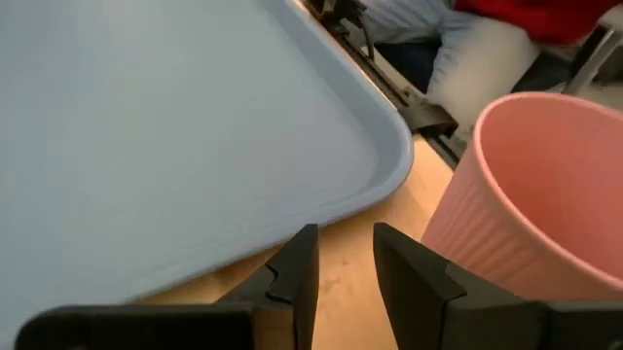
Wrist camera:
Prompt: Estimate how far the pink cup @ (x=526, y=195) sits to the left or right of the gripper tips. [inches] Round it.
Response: Something like 4 inches right.

